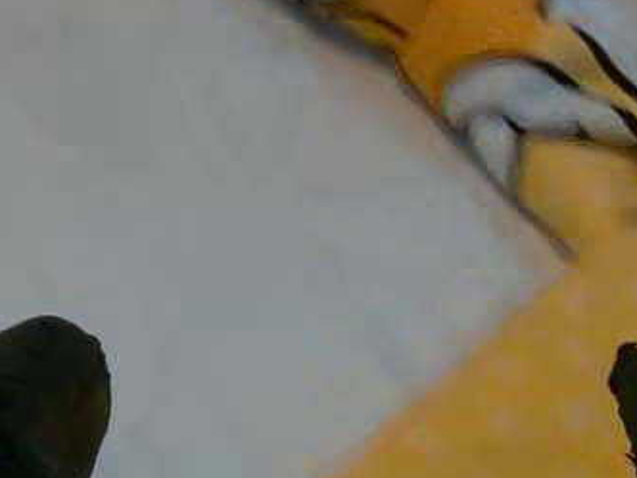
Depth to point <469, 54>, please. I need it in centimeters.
40.3 centimeters.
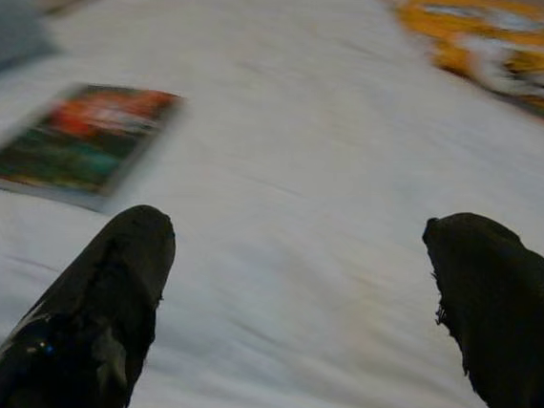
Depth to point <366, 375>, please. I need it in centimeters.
28.3 centimeters.
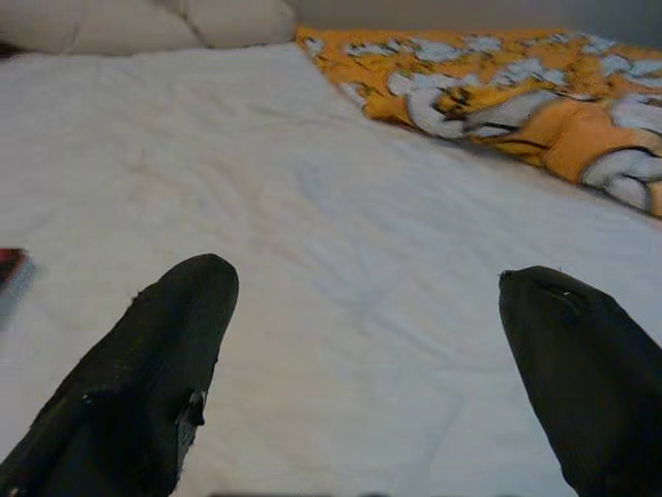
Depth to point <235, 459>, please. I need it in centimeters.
24.6 centimeters.
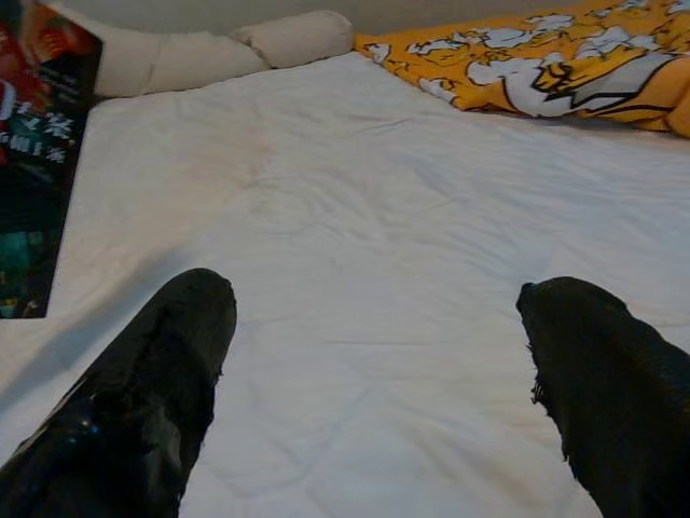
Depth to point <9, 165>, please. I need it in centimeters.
27.3 centimeters.
